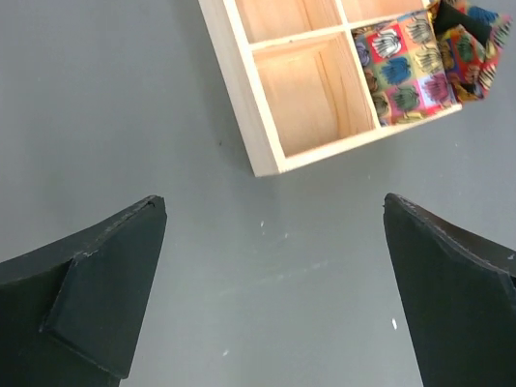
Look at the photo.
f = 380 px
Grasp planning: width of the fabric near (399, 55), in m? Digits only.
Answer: 0.048
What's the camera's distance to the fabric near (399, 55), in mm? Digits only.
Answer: 240
